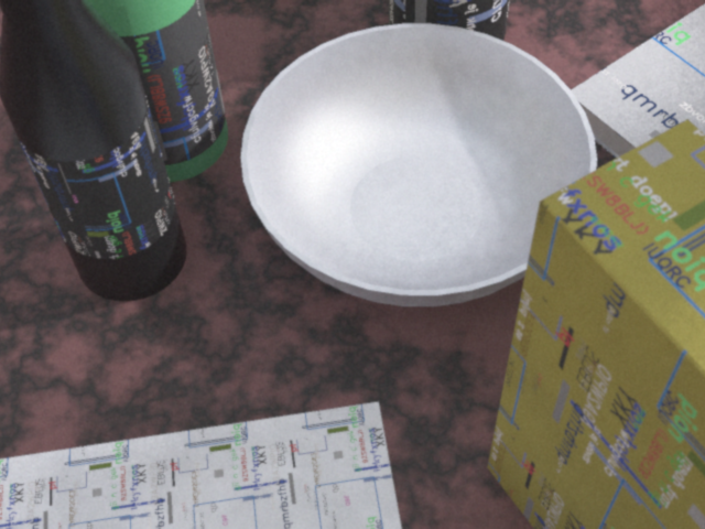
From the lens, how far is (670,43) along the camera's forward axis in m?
0.62

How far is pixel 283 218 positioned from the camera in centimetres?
54.9

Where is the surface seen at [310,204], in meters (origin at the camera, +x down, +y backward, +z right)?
(-0.033, -0.572, -0.023)

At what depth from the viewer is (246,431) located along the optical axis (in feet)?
1.67

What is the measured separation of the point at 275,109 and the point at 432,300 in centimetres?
15.2

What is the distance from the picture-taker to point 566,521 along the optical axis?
1.424ft

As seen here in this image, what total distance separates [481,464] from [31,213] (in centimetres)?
28.9

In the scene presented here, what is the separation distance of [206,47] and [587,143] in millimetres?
206

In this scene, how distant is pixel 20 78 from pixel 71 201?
7.1 cm

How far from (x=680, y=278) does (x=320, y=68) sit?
1.065 feet

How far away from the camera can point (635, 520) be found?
14.67 inches

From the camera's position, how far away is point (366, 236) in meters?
0.57

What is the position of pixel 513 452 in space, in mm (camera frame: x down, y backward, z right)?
(82, -451, 70)

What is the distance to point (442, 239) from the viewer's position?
565 mm

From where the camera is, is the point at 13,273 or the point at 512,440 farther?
the point at 13,273

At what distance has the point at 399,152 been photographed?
600 millimetres

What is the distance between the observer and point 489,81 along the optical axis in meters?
0.59

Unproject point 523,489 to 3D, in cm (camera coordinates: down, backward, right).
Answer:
(10.1, -46.2, 7.7)

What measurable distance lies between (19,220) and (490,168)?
10.54 inches
